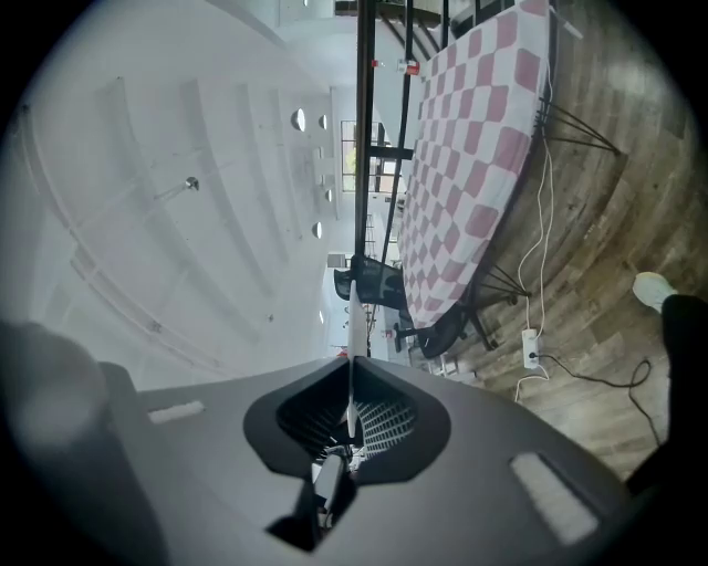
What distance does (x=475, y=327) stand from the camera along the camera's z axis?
3.677 ft

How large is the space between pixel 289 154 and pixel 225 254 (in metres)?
3.640

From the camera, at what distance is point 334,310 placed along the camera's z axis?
6.158 m

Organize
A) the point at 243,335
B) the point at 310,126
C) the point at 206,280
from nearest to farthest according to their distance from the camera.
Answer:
the point at 206,280
the point at 243,335
the point at 310,126

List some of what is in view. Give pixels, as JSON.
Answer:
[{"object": "plate", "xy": [356, 327]}]

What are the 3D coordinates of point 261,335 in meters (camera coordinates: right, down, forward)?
(-2.557, 1.498, 4.107)

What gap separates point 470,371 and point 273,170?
593.6 cm

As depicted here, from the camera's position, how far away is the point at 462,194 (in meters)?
0.388

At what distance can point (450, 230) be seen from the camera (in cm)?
47.1

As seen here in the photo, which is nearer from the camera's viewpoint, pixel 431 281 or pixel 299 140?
pixel 431 281

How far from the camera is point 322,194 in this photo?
6.396 meters

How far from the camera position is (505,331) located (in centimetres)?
95.2

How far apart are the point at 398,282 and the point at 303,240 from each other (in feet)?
19.321

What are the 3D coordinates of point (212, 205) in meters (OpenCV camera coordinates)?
(-2.834, -1.505, 2.574)

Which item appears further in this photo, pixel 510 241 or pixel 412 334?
pixel 412 334

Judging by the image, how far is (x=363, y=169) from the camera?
881mm

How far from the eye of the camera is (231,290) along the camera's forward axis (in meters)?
3.269

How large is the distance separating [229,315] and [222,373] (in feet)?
4.043
